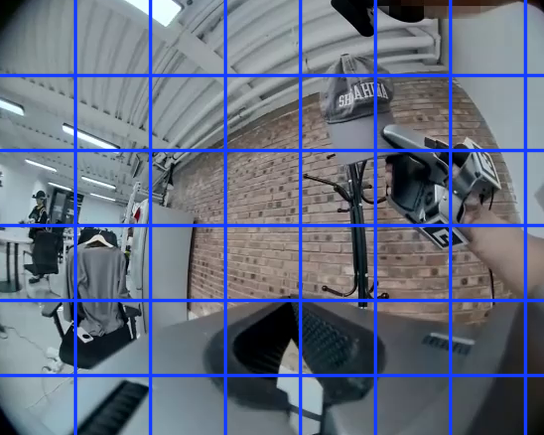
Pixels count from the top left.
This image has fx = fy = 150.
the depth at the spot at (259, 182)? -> 4 feet
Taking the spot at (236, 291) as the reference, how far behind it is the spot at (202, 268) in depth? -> 1 foot
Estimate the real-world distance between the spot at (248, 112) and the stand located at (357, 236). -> 5 feet
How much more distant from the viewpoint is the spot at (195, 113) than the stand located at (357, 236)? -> 4 feet
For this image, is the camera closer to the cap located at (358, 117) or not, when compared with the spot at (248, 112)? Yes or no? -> Yes
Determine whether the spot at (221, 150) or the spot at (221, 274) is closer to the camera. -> The spot at (221, 274)
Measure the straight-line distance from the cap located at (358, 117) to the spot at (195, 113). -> 8 feet
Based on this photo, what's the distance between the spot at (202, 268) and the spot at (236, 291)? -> 2 feet
